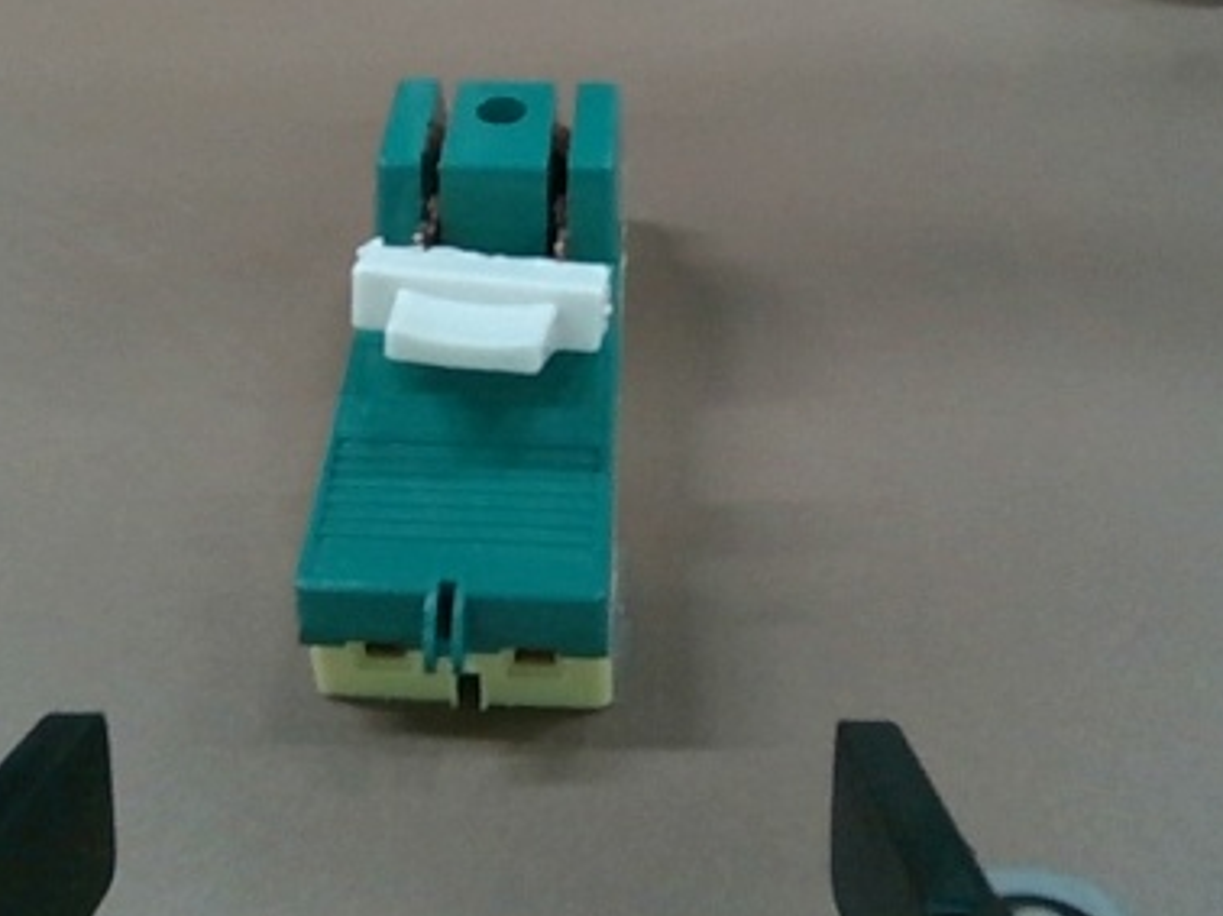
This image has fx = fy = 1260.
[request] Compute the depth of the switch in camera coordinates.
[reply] 188 millimeters
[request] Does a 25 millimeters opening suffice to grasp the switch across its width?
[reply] no
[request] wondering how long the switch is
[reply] 107 millimeters
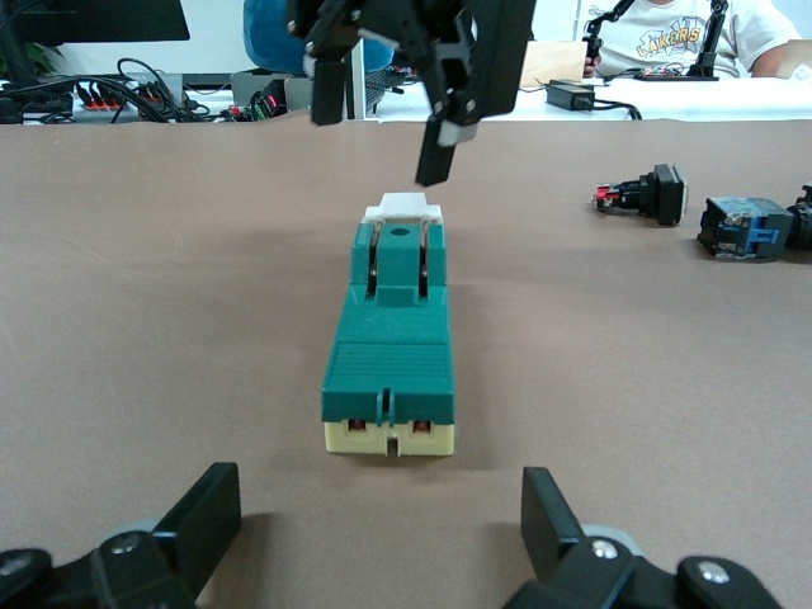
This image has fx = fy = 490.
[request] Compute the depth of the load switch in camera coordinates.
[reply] 178 millimeters
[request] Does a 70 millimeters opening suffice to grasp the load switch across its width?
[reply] yes
